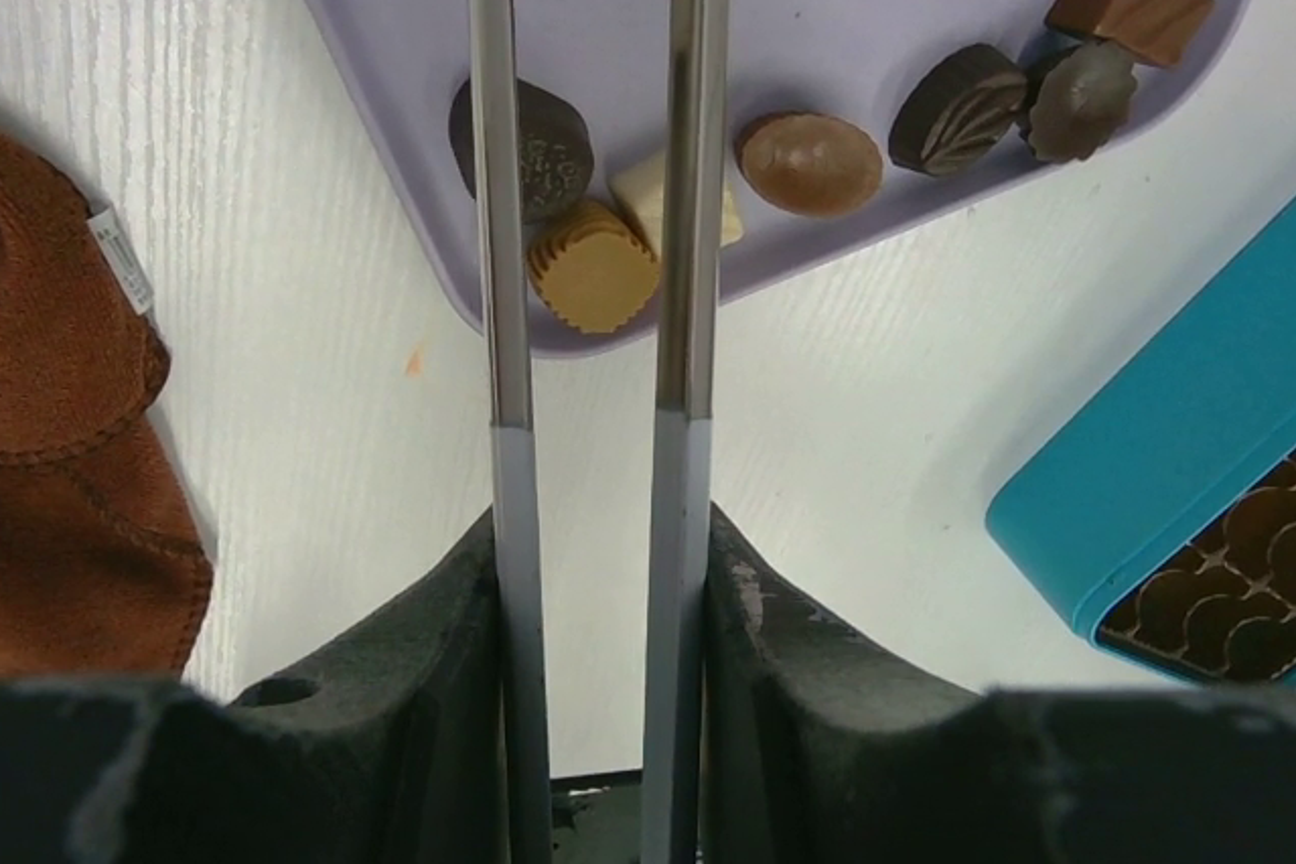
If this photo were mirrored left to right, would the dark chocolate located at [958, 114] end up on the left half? Yes.
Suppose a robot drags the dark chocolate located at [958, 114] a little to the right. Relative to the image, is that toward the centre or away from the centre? Away from the centre.
